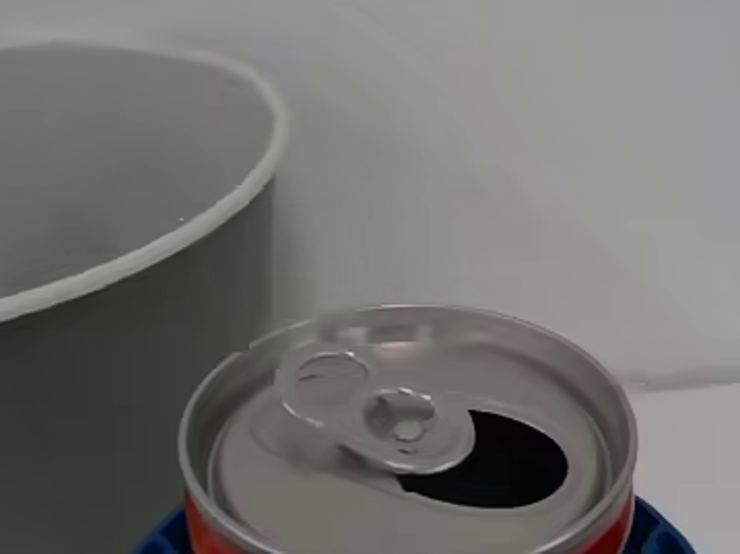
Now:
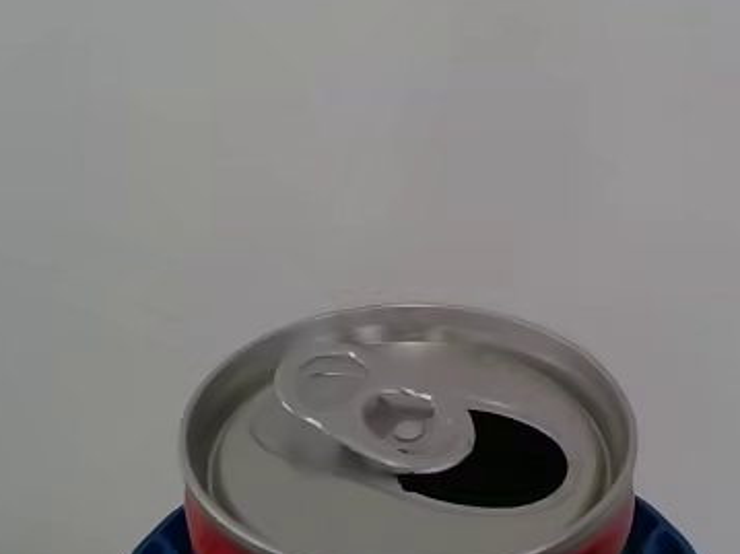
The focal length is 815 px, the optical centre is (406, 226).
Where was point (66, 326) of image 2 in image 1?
out of view
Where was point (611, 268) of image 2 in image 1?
out of view
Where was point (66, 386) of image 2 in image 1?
out of view
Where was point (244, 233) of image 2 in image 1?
out of view
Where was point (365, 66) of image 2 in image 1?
out of view
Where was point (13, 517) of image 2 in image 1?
out of view
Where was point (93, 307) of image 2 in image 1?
out of view
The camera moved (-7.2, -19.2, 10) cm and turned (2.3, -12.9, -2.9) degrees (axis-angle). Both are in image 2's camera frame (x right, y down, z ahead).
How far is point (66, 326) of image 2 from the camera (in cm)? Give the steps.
Match in image 1: out of view, so can't triangulate
Depth by eye ≈ 24.4 cm
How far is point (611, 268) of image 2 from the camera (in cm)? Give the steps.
Match in image 1: out of view, so can't triangulate
Depth by eye ≈ 21.2 cm
